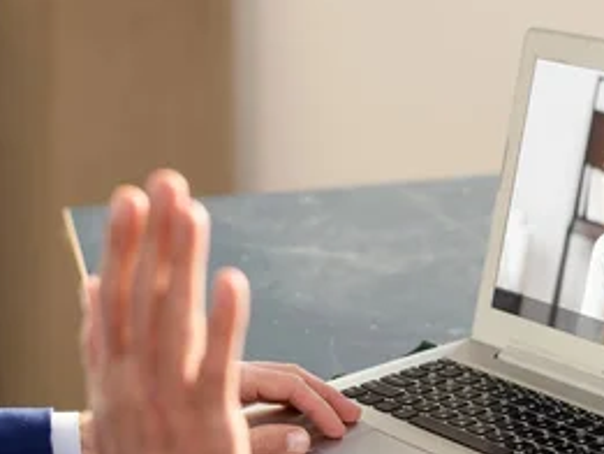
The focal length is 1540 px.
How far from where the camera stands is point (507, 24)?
7.48 feet

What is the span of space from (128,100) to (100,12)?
0.45 ft

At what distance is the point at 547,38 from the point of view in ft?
3.88

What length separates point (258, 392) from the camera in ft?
3.56

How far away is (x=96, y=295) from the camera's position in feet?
2.48

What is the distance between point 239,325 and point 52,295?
5.30 ft

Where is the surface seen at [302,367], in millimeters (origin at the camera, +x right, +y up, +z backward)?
(0, -110, -1221)

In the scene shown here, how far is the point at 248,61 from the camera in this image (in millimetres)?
2338

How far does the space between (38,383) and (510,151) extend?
1315 mm

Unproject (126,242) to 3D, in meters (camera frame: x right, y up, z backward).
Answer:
(-0.08, -0.01, -0.75)

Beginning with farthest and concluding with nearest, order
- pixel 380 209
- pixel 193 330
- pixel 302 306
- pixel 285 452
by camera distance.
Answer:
pixel 380 209 → pixel 302 306 → pixel 285 452 → pixel 193 330

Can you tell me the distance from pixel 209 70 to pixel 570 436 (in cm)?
131

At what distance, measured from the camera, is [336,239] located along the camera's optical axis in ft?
5.14

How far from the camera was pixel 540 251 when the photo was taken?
1.18m

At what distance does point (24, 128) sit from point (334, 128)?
47 cm

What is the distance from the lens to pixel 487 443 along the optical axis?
1042mm

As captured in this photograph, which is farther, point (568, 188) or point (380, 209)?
point (380, 209)

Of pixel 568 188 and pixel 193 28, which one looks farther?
pixel 193 28

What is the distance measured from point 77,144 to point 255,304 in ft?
3.11

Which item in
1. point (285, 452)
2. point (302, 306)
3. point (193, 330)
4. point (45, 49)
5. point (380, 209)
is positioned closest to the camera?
point (193, 330)

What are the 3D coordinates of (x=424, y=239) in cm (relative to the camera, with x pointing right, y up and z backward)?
(13, -1, -157)

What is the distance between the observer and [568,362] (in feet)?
3.78

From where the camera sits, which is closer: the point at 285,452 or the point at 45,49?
the point at 285,452
